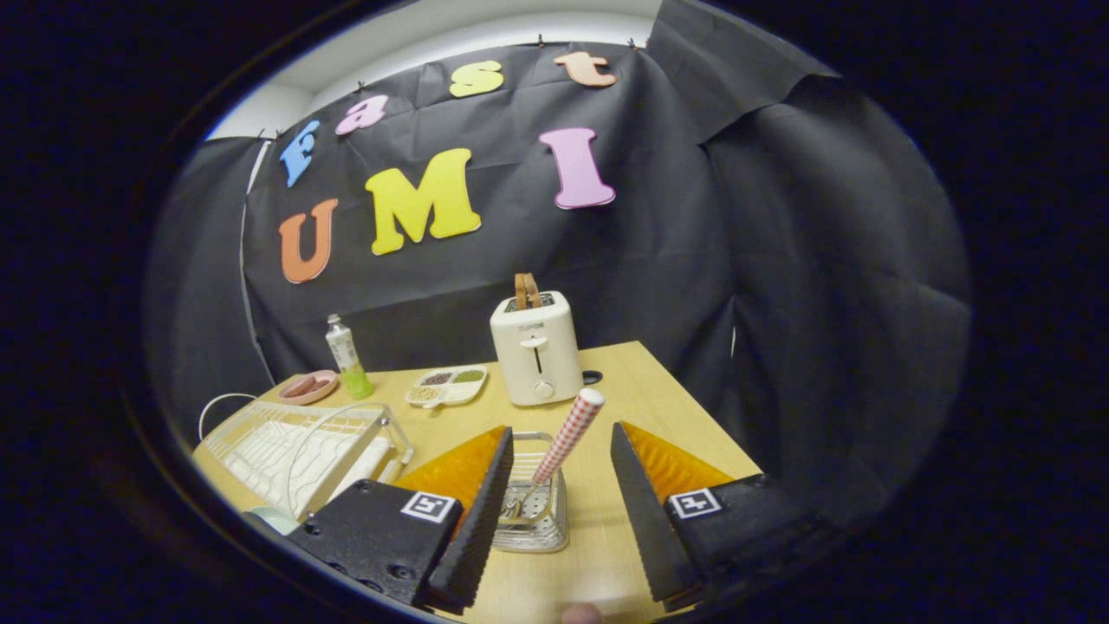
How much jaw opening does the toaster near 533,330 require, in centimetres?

Approximately 11.9 centimetres.

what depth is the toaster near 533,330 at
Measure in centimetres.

Approximately 39.0 centimetres.

